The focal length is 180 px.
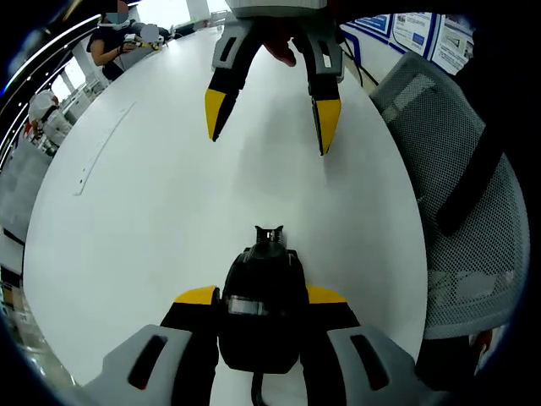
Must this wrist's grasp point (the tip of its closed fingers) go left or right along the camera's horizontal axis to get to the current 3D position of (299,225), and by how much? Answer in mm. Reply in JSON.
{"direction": "right", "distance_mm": 31}

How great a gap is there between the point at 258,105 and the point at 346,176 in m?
0.186

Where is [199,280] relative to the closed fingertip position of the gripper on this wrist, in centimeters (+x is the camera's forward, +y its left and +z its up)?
(4.6, 7.1, -1.7)

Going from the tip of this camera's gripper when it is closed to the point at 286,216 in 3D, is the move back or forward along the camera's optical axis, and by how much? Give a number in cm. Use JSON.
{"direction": "forward", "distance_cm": 7.1}

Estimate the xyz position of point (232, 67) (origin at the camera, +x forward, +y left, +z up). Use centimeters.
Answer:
(12.1, 3.0, 12.2)

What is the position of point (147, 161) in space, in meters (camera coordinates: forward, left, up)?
(0.234, 0.188, 0.070)

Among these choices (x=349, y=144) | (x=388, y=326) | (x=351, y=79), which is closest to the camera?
(x=388, y=326)

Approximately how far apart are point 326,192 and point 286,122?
12.7 cm

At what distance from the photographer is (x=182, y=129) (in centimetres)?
25.7

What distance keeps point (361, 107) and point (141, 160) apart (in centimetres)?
39.9

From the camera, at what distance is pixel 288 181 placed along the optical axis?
20.3 centimetres

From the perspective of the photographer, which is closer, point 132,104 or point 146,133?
point 146,133

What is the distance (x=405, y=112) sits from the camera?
217 millimetres

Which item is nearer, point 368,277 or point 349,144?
point 368,277

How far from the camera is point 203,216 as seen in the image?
19.1 cm

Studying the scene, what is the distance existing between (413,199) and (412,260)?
8.6 cm

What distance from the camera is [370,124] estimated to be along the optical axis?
24.3cm

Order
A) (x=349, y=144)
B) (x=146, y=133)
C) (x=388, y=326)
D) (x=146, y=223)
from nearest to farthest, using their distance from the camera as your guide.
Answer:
(x=388, y=326)
(x=146, y=223)
(x=349, y=144)
(x=146, y=133)

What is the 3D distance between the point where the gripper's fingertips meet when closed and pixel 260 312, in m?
0.046

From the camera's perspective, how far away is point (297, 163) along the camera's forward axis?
0.213 m

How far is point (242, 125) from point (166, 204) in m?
0.156

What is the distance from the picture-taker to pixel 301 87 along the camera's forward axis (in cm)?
29.4

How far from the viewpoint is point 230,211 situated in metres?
0.192

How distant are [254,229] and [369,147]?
202 millimetres

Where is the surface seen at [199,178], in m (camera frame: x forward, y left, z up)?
(0.211, 0.084, 0.034)

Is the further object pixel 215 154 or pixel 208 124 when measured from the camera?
pixel 215 154

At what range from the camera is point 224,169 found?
21.5cm
